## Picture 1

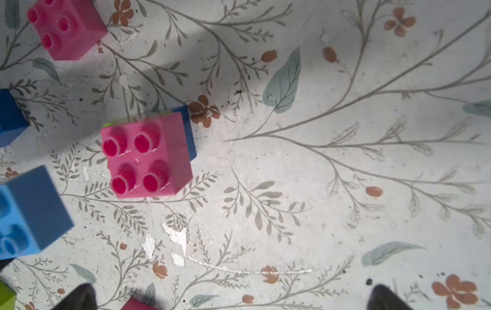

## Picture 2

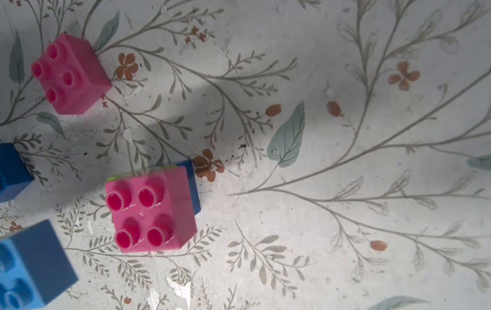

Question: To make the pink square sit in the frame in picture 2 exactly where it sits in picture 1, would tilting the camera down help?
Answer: Yes.

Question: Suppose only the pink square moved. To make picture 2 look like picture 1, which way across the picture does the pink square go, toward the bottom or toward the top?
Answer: Toward the top.

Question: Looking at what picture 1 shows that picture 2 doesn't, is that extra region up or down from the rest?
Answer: Down.

